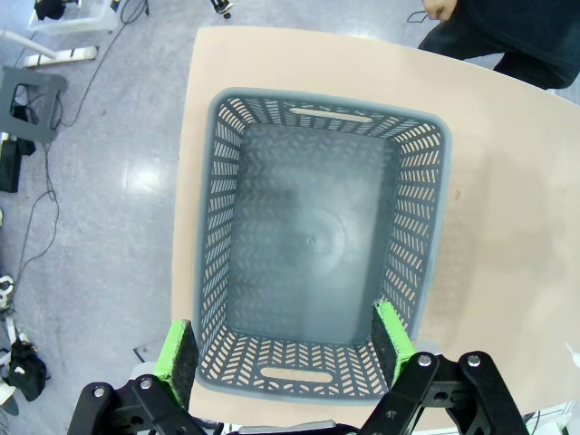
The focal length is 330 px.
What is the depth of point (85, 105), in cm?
124.7
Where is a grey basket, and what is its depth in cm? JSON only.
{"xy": [324, 188], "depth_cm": 40.1}
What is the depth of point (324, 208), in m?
0.41
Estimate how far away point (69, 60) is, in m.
1.19
